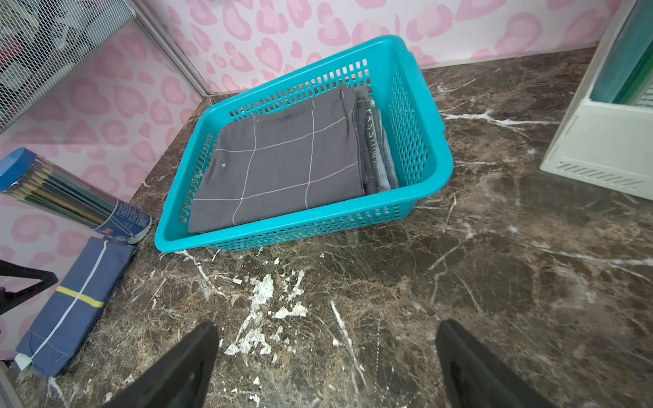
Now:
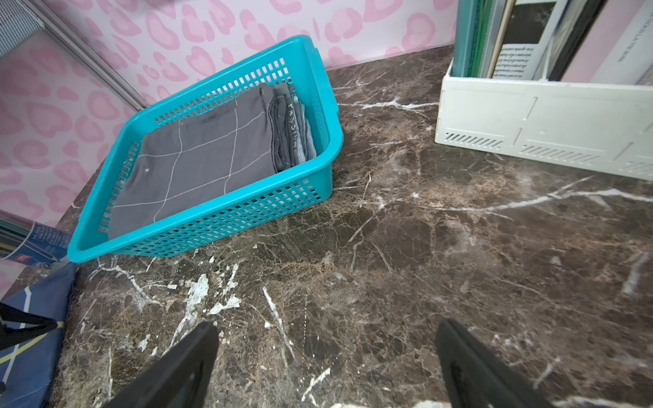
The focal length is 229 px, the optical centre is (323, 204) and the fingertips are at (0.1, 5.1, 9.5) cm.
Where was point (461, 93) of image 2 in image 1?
[602, 121]
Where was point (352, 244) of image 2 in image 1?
[433, 274]
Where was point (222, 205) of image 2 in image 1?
[309, 220]
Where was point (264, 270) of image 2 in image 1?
[332, 282]
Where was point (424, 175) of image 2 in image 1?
[525, 207]
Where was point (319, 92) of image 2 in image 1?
[418, 104]
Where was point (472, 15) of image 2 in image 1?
out of view
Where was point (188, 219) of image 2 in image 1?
[272, 228]
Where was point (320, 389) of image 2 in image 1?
out of view
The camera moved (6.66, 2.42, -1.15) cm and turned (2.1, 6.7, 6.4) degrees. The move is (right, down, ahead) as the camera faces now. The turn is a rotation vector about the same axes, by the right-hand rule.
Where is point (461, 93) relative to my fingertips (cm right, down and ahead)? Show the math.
In image 1: (602, 121)
Lens distortion: small
Without the rotation = (602, 121) rotated by (-2.1, -6.7, -6.4) degrees = (532, 114)
Parallax in x = 532 - 461 = 71 px
Pixels from centre = 532 - 323 = 209 px
Depth = (focal length · move right - pixels from centre · move ahead) / parallax = (229 · 6.66 - 209 · (-1.15)) / 71 = (1525.14 - (-240.35)) / 71 = 1765.49 / 71 = 24.9 cm
Right of the camera ≈ 15.0 cm
Down from the camera ≈ -11.3 cm
Offset = (right, down, depth) - fingertips = (15.0, -11.3, 24.9) - (0.1, 5.1, 9.5) = (14.9, -16.4, 15.4) cm
Between the fingers? no
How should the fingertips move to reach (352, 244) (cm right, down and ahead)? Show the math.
In image 1: (433, 274)
Lens distortion: small
Without the rotation = (433, 274) rotated by (-2.1, -6.7, -6.4) degrees = (410, 269)
Parallax in x = 410 - 352 = 58 px
Pixels from centre = 410 - 323 = 87 px
Depth = (focal length · move right - pixels from centre · move ahead) / parallax = (229 · 6.66 - 87 · (-1.15)) / 58 = (1525.14 - (-100.05)) / 58 = 1625.19 / 58 = 28.0 cm
Right of the camera ≈ 3.5 cm
Down from the camera ≈ 4.6 cm
Offset = (right, down, depth) - fingertips = (3.5, 4.6, 28.0) - (0.1, 5.1, 9.5) = (3.4, -0.5, 18.5) cm
Between the fingers? no
